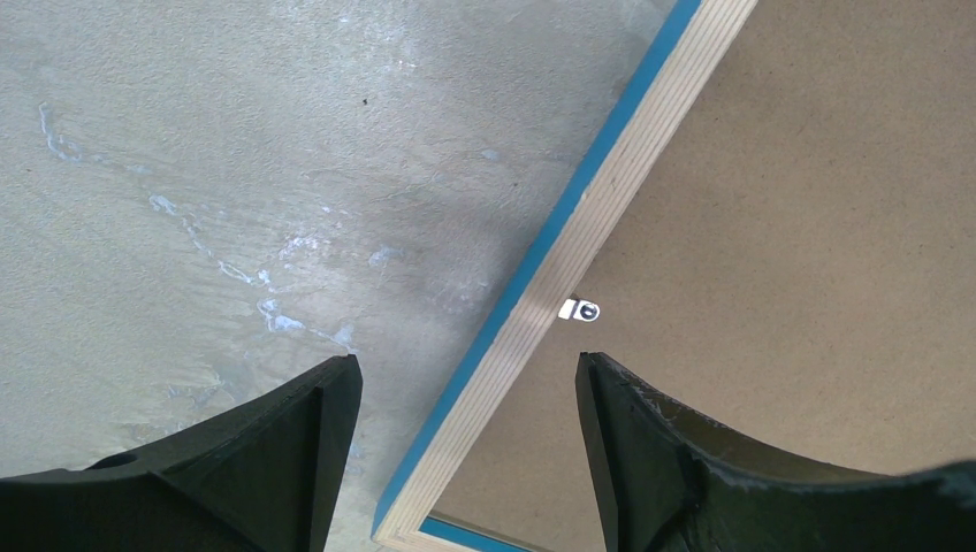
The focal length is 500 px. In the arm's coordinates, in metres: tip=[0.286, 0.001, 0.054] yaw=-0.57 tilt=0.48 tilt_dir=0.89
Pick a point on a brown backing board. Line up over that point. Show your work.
Brown backing board: pixel (780, 281)
Going straight down, the gripper lands at: (468, 308)
Error right in the image ~ 0.121 m
Error up in the image ~ 0.009 m
Image right, in the arm's axes = (cos(yaw), sin(yaw)) = (cos(-0.57), sin(-0.57)) = (0.842, -0.540)
Image up, in the arm's axes = (-sin(yaw), cos(yaw)) = (0.540, 0.842)
Move = error right * image right + error up * image up = 0.121 * (0.842, -0.540) + 0.009 * (0.540, 0.842) = (0.107, -0.058) m
Goal = tip + move = (0.286, 0.001) + (0.107, -0.058) = (0.393, -0.057) m
Distance to move = sqrt(0.107**2 + (-0.058)**2) = 0.122 m
Already lined up (within 0.02 m)? 0.122 >= 0.02, so no
